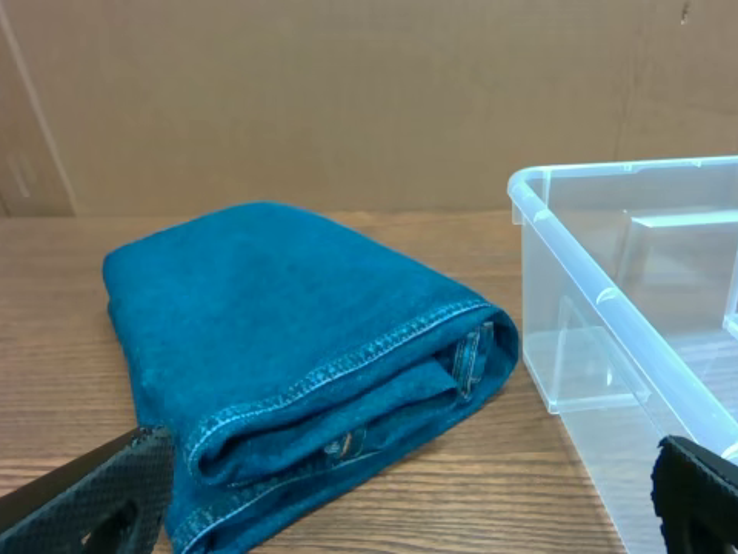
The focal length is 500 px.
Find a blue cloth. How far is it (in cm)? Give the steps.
Location: (315, 353)
Edge pixels: (137, 414), (475, 294)
Apparent span = sqrt((475 - 137)^2 + (414 - 294)^2) = 359 px
Real span ≈ 20.8 cm
Distance = focal length * real span / apparent span = 500 * 20.8 / 359 = 29.0 cm
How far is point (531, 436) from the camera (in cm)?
30.8
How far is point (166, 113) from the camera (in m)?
0.564
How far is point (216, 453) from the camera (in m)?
0.220
